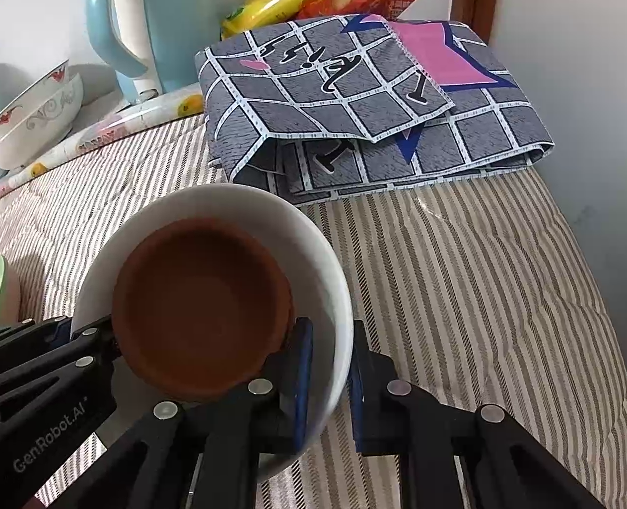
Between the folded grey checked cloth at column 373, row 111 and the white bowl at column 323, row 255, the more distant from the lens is the folded grey checked cloth.
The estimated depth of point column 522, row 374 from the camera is 130 millimetres.
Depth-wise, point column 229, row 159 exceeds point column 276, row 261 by 30 millimetres.
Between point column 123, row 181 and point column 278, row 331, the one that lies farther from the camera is point column 123, row 181.
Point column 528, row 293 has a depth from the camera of 153 millimetres.
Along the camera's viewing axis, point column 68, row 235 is 215 millimetres out.
